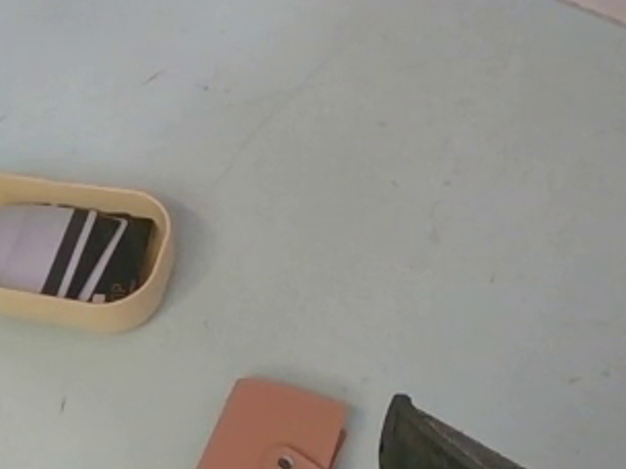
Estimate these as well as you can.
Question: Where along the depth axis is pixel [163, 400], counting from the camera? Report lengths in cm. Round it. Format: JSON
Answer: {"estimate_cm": 58}

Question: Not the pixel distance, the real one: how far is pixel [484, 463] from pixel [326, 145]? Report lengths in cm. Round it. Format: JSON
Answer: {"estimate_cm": 61}

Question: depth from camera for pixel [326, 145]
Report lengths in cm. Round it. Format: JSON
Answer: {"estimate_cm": 71}

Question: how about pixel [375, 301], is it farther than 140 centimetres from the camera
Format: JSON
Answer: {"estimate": false}

